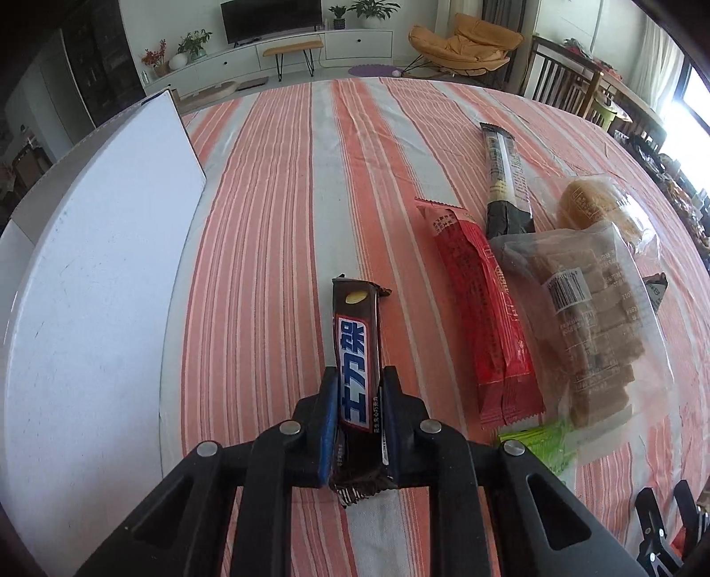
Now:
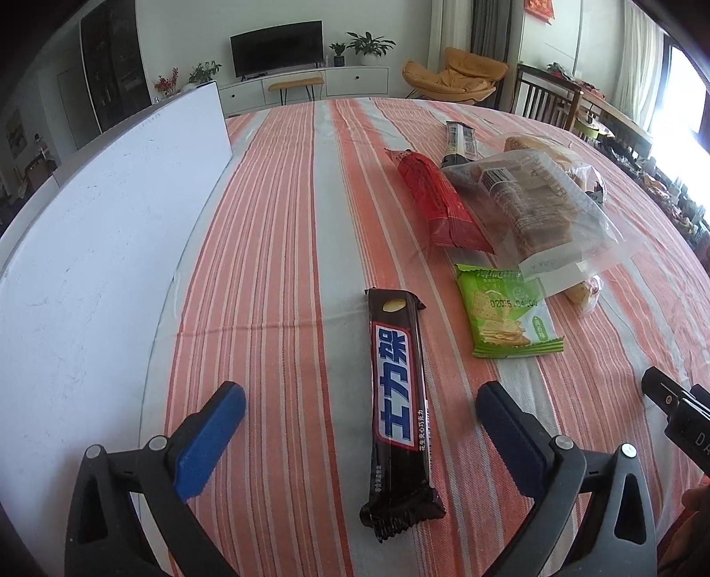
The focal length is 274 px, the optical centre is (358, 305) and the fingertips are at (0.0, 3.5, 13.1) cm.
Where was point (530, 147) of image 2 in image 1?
[600, 212]
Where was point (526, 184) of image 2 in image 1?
[600, 304]
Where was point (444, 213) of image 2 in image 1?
[501, 371]
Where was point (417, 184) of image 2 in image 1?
[466, 293]
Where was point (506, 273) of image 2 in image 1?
[551, 428]
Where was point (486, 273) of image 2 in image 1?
[530, 436]
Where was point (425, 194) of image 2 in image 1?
[480, 329]
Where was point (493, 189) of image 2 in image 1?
[563, 314]
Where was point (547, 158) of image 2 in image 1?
[620, 242]
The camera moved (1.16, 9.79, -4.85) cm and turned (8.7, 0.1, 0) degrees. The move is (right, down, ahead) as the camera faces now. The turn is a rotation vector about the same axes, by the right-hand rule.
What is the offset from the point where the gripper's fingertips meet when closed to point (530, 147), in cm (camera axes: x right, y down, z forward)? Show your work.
In image 1: (600, 212)
Lens distortion: too large to triangulate
Estimated depth: about 18.9 cm
Right of the camera: about 16.3 cm
Down from the camera: about -15.0 cm
From the fingertips = (right, down, depth) - fingertips = (16.3, -15.0, 18.9) - (0.0, 3.5, 13.1) = (16.3, -18.5, 5.8) cm
Would the fingertips close on that exact spot? no
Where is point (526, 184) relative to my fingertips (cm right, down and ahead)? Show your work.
In image 1: (600, 304)
Lens distortion: too large to triangulate
Estimated depth: about 14.8 cm
Right of the camera: about 11.5 cm
Down from the camera: about -8.2 cm
From the fingertips = (right, down, depth) - fingertips = (11.5, -8.2, 14.8) - (0.0, 3.5, 13.1) = (11.5, -11.7, 1.7) cm
Would the fingertips close on that exact spot? no
